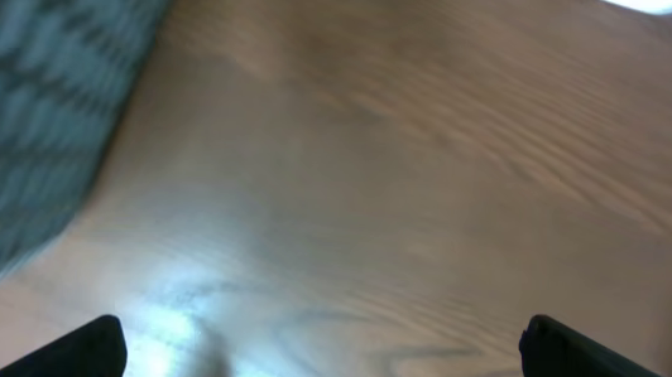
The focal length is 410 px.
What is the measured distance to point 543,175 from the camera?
426mm

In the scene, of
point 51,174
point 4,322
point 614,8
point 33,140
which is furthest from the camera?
point 614,8

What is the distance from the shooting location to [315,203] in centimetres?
38.5

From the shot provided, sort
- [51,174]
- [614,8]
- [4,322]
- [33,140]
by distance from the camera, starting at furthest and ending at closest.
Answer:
[614,8], [4,322], [51,174], [33,140]

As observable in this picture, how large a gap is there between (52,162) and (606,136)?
0.498 m

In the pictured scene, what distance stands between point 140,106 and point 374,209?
0.232m

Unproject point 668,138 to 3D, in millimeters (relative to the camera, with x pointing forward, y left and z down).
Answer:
(451, -357, -54)

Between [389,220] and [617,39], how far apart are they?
30.5 centimetres

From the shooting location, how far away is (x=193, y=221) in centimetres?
36.5

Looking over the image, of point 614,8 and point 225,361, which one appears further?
point 614,8

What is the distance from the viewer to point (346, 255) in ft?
1.287

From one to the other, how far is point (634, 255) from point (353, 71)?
36.2 centimetres

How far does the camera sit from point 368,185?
393mm

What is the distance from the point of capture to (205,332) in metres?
0.371

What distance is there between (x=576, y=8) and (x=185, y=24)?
38.5 cm

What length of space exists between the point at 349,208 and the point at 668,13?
39.8cm

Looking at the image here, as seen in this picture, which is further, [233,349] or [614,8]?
[614,8]

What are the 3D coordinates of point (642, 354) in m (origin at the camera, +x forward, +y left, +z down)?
(0.456, -0.336, 0.183)

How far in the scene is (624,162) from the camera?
0.443 m

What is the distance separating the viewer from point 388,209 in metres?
0.398

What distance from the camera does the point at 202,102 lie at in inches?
14.29

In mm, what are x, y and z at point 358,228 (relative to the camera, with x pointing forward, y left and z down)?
(393, -21, 39)

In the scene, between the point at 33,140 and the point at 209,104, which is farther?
the point at 209,104
